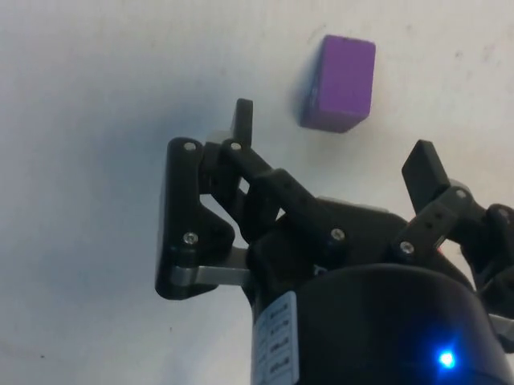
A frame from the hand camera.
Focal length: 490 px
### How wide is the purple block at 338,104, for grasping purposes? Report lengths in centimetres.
3.1

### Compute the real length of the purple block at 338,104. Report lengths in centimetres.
5.3

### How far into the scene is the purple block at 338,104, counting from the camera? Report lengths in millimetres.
259

